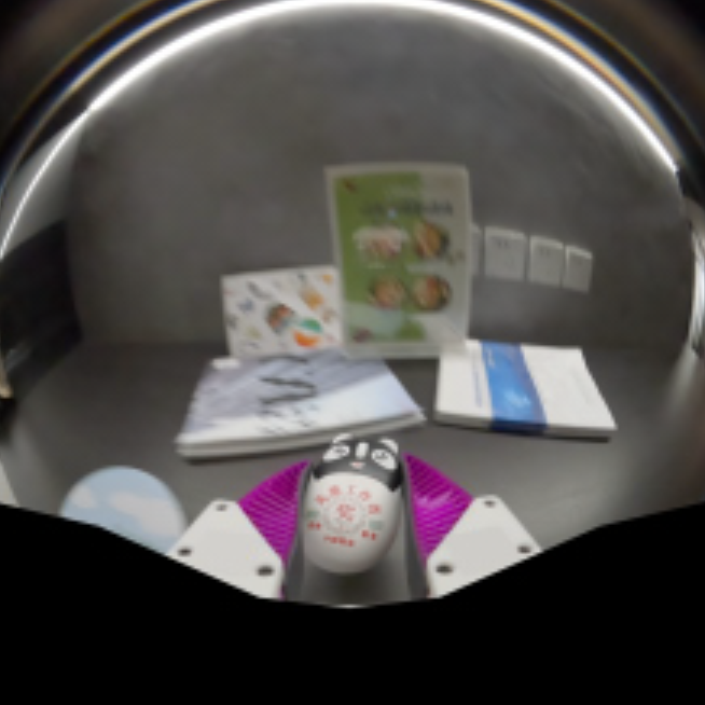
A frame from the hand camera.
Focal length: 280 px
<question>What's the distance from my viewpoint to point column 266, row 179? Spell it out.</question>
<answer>Four hundred thirty-one millimetres</answer>
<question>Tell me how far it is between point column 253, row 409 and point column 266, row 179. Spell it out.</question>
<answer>Four hundred millimetres</answer>
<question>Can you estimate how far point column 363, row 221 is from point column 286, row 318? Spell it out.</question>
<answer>Two hundred twenty-three millimetres</answer>
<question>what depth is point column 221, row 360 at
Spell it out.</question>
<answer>Four hundred eighty-three millimetres</answer>
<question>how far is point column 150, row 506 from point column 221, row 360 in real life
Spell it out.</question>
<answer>Three hundred fifteen millimetres</answer>
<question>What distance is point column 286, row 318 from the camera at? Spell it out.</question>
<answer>Five hundred six millimetres</answer>
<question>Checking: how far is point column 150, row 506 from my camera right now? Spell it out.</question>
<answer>Two hundred eight millimetres</answer>
